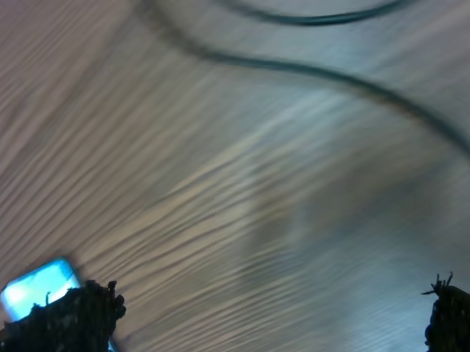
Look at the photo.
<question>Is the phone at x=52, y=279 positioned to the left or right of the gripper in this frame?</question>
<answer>left</answer>
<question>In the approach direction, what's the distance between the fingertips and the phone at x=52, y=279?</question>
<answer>about 12.4 centimetres</answer>
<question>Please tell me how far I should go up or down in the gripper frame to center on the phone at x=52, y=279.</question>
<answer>down by 10.1 centimetres</answer>
